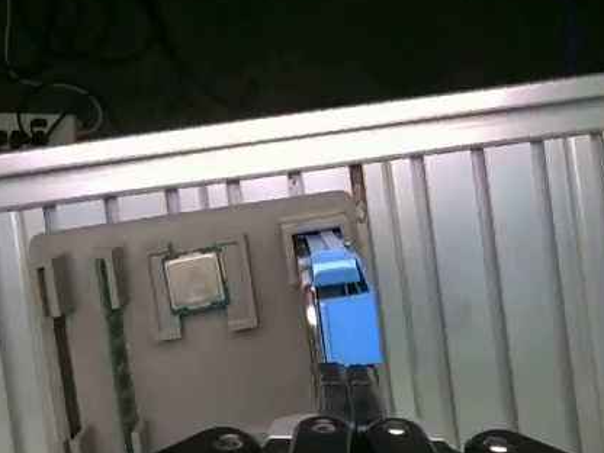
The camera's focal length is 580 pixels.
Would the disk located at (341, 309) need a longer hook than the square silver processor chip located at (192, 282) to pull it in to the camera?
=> no
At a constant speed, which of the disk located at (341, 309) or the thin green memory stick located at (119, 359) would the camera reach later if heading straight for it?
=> the thin green memory stick
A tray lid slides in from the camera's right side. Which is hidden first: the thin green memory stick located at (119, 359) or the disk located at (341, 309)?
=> the disk
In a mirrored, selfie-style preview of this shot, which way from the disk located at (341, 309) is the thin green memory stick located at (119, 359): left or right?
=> right
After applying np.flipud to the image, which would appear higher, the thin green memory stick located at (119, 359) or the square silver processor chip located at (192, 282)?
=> the thin green memory stick
